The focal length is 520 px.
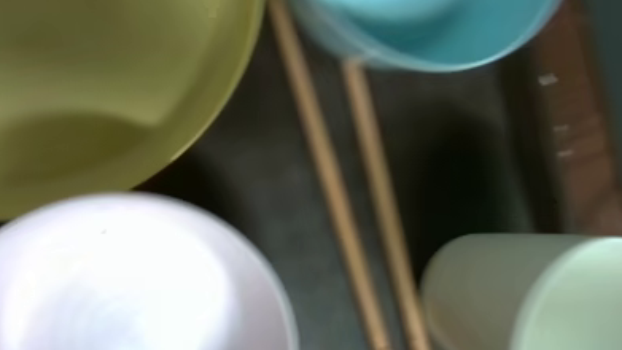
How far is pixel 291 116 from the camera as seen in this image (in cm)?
22.9

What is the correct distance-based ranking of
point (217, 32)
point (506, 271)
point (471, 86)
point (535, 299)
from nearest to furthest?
point (535, 299) < point (506, 271) < point (217, 32) < point (471, 86)

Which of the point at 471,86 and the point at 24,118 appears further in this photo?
the point at 471,86

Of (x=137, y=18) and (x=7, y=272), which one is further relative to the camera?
(x=137, y=18)

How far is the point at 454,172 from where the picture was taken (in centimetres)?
25.2

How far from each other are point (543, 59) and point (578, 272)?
120mm

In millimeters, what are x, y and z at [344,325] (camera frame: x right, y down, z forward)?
(16, 71, 238)

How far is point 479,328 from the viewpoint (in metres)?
0.19

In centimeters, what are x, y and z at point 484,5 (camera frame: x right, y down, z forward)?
(7.2, -7.0, 22.2)

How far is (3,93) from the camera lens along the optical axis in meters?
0.20

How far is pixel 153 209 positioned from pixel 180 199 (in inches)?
1.76

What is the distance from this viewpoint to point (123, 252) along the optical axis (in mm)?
207

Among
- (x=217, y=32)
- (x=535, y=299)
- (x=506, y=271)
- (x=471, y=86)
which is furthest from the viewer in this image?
(x=471, y=86)

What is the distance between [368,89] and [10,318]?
176 millimetres

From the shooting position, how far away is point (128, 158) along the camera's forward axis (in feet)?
0.66

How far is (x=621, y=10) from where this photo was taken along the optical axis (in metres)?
0.25

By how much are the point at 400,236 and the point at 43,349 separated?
16.2cm

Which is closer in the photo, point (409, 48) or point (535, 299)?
point (535, 299)

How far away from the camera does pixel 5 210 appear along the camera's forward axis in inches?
7.33

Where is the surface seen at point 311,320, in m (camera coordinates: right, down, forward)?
(0.000, 0.067, 0.234)

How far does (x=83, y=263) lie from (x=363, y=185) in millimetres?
125

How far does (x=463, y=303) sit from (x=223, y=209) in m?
0.11

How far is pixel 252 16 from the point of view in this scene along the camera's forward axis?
204 millimetres
